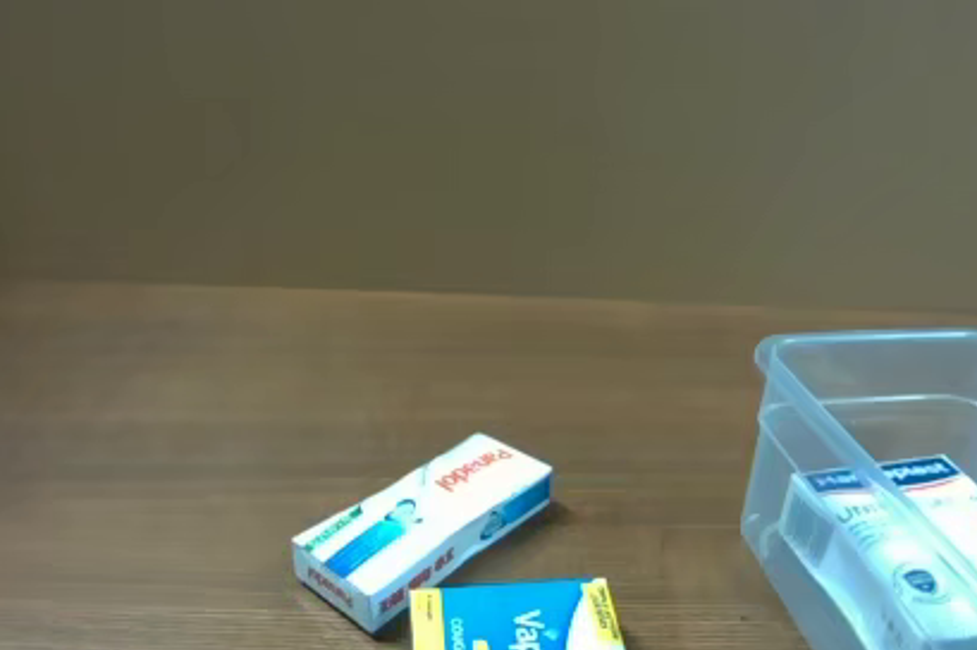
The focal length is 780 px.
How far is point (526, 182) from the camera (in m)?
0.571
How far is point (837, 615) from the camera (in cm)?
29.6
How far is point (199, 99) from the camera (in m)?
0.537
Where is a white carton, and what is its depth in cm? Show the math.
Location: (397, 541)
Opposite edges: (395, 484), (456, 566)
Size in the image = sqrt((456 - 395)**2 + (566 - 484)**2) = 102 px
Actual size ~ 4.7 cm
Depth = focal length * actual size / size in the image = 780 * 4.7 / 102 = 35.9 cm
